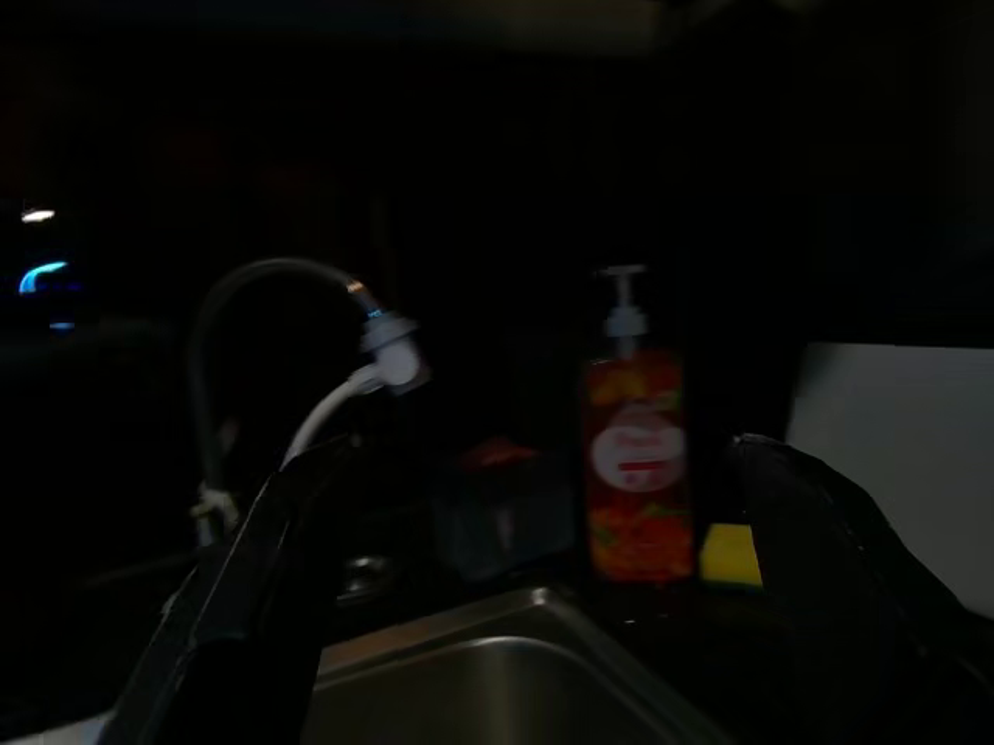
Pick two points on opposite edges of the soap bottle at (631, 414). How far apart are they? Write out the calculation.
Actual size ≈ 26.2 cm
Opposite edges: (622, 267), (643, 580)
Apparent size = √((643 - 622)² + (580 - 267)²) = 314 px
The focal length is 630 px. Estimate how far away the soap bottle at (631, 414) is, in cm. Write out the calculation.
Depth = focal length · actual size / apparent size = 630 · 26.2 / 314 = 52.6 cm
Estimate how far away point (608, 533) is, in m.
0.526
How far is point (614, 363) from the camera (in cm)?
51.0
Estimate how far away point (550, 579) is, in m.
0.570
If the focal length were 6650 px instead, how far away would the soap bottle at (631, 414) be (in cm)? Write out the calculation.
Depth = focal length · actual size / apparent size = 6650 · 26.2 / 314 = 554.9 cm
